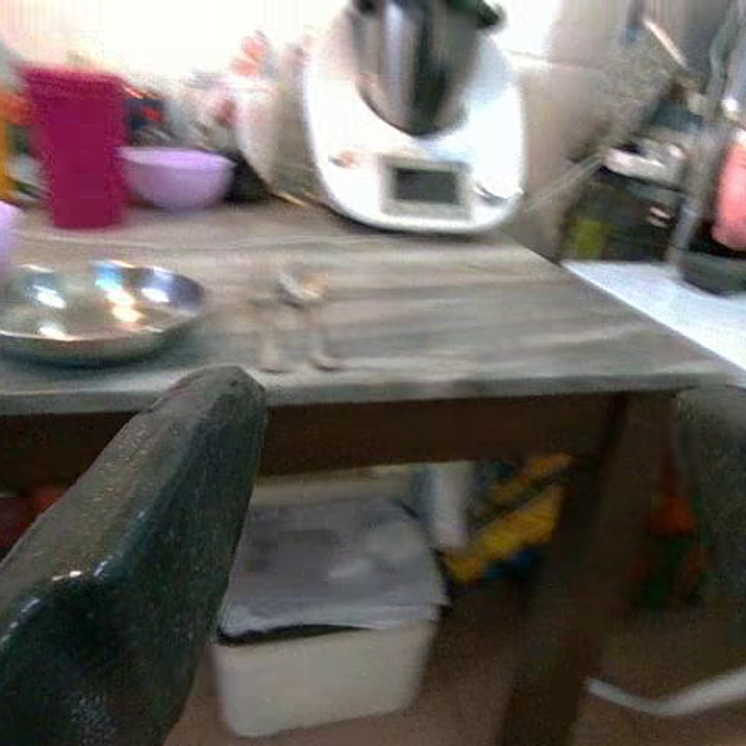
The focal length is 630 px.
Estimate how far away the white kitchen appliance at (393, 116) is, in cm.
85.9
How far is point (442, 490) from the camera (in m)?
1.00
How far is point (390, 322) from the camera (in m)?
0.53
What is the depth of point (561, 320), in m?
0.58
